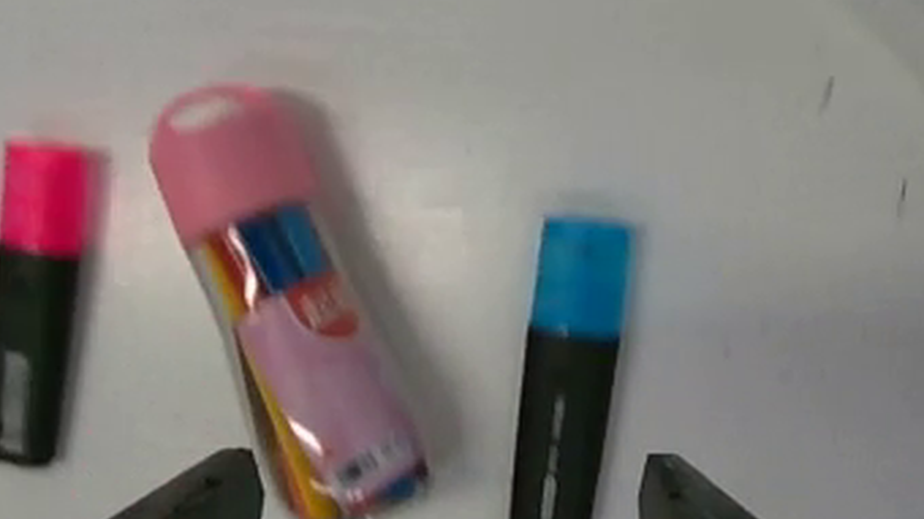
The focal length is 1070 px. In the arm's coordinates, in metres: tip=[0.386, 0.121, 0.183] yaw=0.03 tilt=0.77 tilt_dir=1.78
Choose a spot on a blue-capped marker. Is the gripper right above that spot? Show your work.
Blue-capped marker: pixel (566, 360)
Where the gripper would land: (571, 345)
Error right in the image ≈ -0.001 m
Error up in the image ≈ -0.004 m
Image right, in the arm's axes = (cos(yaw), sin(yaw)) = (cos(0.03), sin(0.03)) = (1.000, 0.030)
Image up, in the arm's axes = (-sin(yaw), cos(yaw)) = (-0.030, 1.000)
Move = error right × image right + error up × image up = -0.001 × (1.000, 0.030) + (-0.004) × (-0.030, 1.000) = (-0.001, -0.004) m
Target = tip + move = (0.386, 0.121) + (-0.001, -0.004) = (0.385, 0.117) m
Distance to move = √((-0.001)² + (-0.004)²) = 0.004 m
Lined up (within 0.02 m)? 0.004 < 0.02, so yes
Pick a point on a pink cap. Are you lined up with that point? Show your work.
Pink cap: pixel (229, 158)
Where the gripper would land: (571, 345)
Error right in the image ≈ -0.092 m
Error up in the image ≈ 0.053 m
Image right, in the arm's axes = (cos(yaw), sin(yaw)) = (cos(0.03), sin(0.03)) = (1.000, 0.030)
Image up, in the arm's axes = (-sin(yaw), cos(yaw)) = (-0.030, 1.000)
Move = error right × image right + error up × image up = -0.092 × (1.000, 0.030) + 0.053 × (-0.030, 1.000) = (-0.094, 0.050) m
Target = tip + move = (0.386, 0.121) + (-0.094, 0.050) = (0.292, 0.171) m
Distance to move = √((-0.094)² + 0.050²) = 0.106 m
Lined up (within 0.02 m)? 0.106 ≥ 0.02, so no
